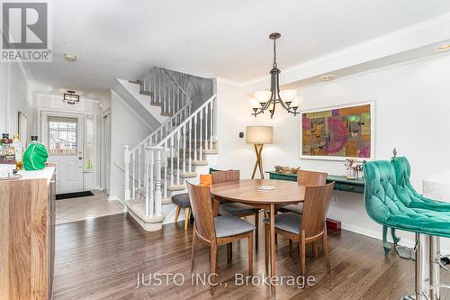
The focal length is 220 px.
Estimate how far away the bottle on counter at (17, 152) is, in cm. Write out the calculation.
Edges: (16, 133), (20, 170)
True size ≈ 26.4 cm
Size in the image = √((20 − 16)² + (170 − 133)²) = 37 px
Depth = focal length × true size ÷ size in the image = 220 × 26.4 ÷ 37 = 157.0 cm
